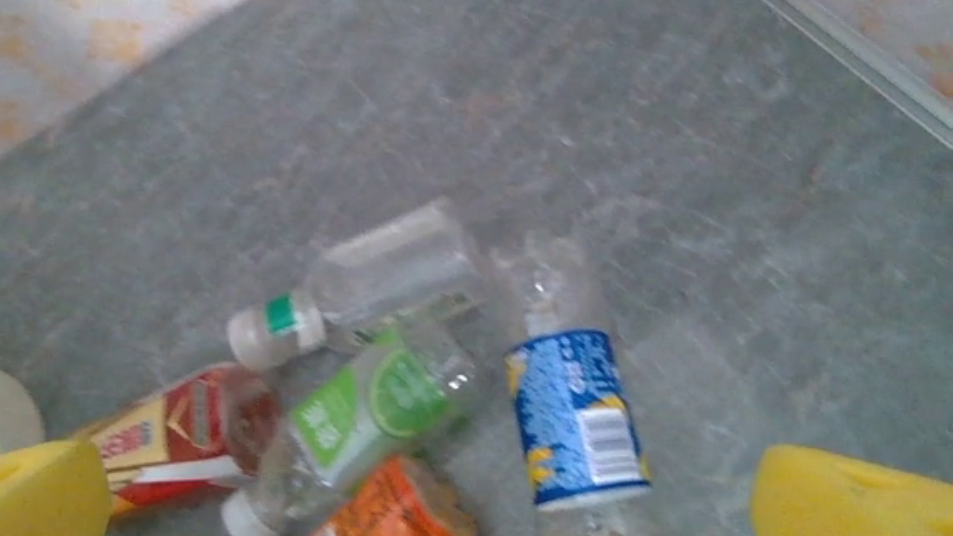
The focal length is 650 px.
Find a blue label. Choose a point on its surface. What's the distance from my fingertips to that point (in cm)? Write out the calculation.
Where the fingertips would meet: at (431, 474), depth ~ 9.3 cm
Blue label: at (575, 417), depth ~ 30.4 cm
Forward = object depth - fingertip depth = 30.4 - 9.3 = 21.1 cm
Right of the fingertips ~ 6.9 cm
Down from the fingertips ~ 5.3 cm
Distance = sqrt(forward**2 + right**2 + down**2) = sqrt(21.1**2 + 6.9**2 + 5.3**2) = 22.8 cm
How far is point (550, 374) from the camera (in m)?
0.317
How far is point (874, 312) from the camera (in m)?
0.337
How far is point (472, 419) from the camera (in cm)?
37.8
